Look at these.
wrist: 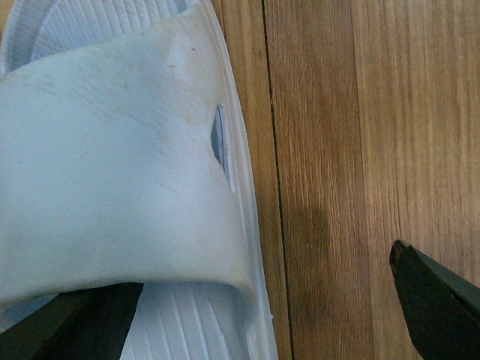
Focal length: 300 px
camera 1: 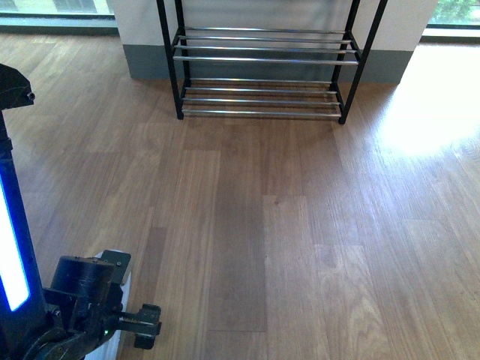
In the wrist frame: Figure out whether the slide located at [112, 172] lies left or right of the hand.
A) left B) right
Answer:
A
